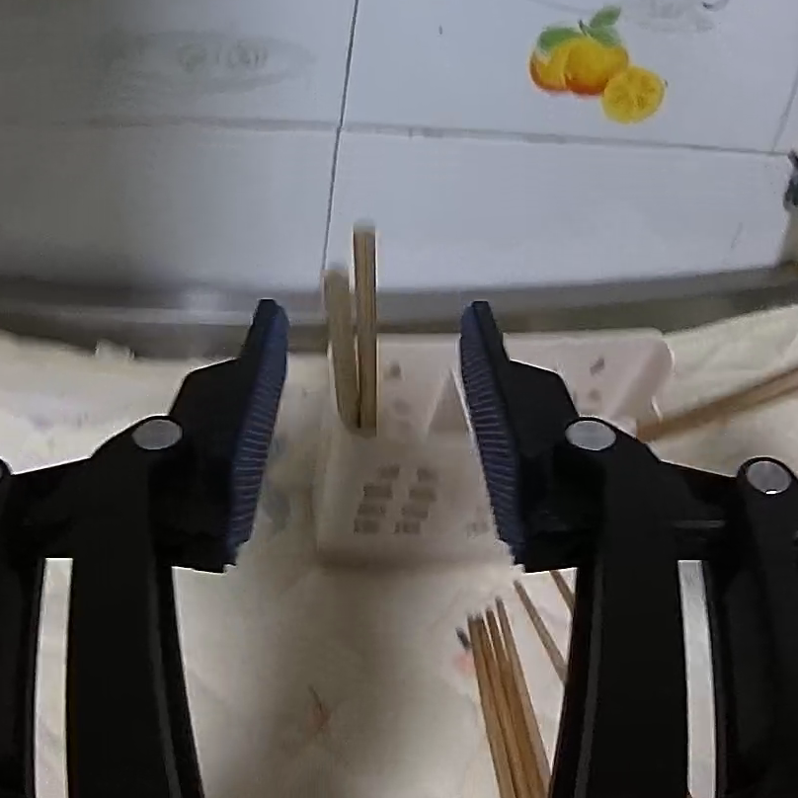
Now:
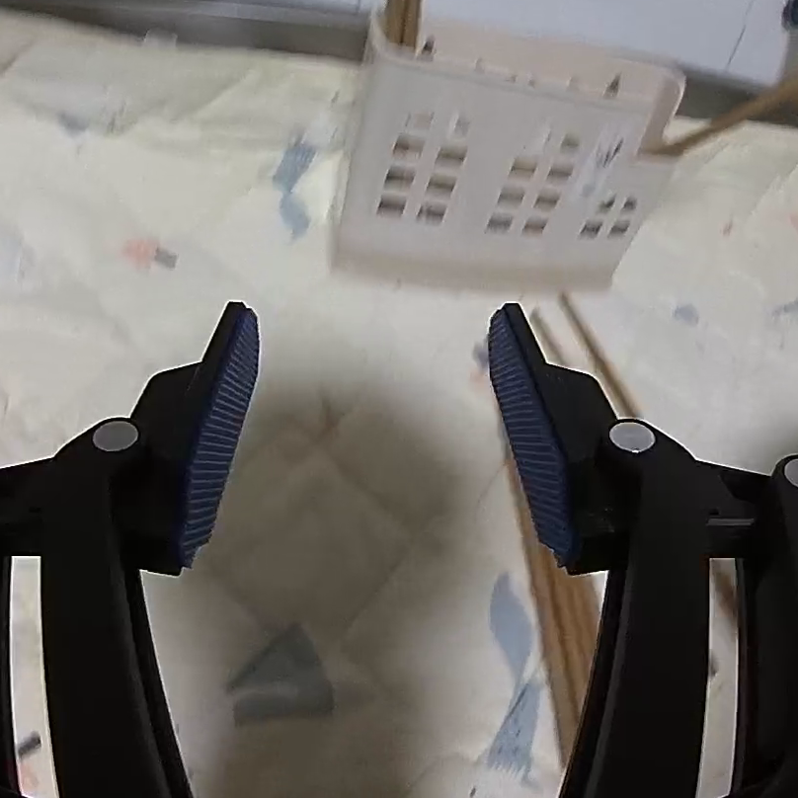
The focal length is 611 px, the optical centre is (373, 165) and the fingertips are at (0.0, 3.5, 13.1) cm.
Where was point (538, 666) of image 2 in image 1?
out of view
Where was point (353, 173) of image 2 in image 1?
[324, 505]
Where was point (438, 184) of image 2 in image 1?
[412, 504]
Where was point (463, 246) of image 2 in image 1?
[443, 544]
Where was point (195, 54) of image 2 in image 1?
[150, 366]
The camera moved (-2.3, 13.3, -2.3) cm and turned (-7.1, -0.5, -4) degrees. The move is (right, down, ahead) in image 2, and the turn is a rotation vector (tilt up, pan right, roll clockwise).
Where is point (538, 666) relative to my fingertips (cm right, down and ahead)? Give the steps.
Same point in image 1: out of view, so can't triangulate
Estimated depth ≈ 18.1 cm
Right of the camera ≈ 6.8 cm
Down from the camera ≈ 20.7 cm
From the fingertips = (right, down, depth) - fingertips = (6.8, 20.7, 18.1) - (0.0, 3.5, 13.1) = (6.8, 17.2, 5.0) cm
Would closing now pinch that exact spot? no
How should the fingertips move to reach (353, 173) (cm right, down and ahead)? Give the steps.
Same point in image 1: (324, 505)
Lens distortion: too large to triangulate
Estimated depth ≈ 32.1 cm
Right of the camera = (x - centre x) · depth / focal length = (353 - 373) · 32.1 / 611 = -1.1 cm
Down from the camera = (y - centre y) · depth / focal length = (173 - 165) · 32.1 / 611 = 0.4 cm
From the fingertips = (right, down, depth) - fingertips = (-1.1, 0.4, 32.1) - (0.0, 3.5, 13.1) = (-1.1, -3.1, 19.0) cm
Would closing now pinch that exact spot? no
